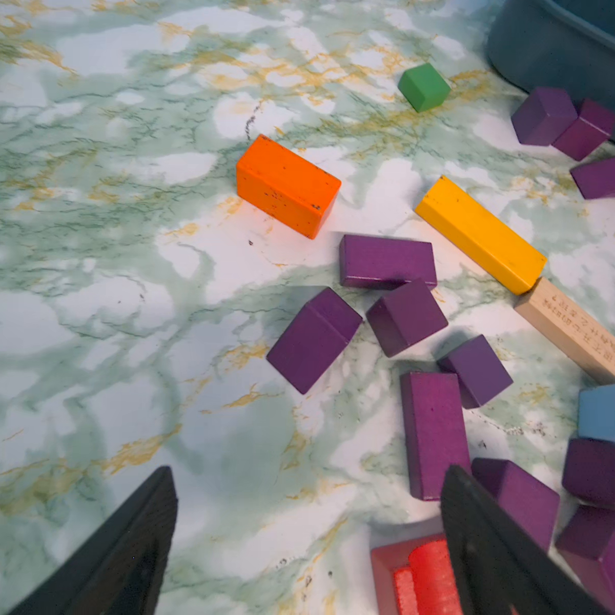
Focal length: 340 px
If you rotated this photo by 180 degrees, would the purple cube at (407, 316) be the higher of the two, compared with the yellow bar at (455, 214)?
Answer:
yes
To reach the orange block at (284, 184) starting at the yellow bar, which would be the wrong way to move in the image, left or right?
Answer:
right
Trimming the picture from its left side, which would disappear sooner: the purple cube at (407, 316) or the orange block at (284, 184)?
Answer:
the orange block
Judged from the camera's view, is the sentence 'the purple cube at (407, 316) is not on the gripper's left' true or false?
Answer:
true
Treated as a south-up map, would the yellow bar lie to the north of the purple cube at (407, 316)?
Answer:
no
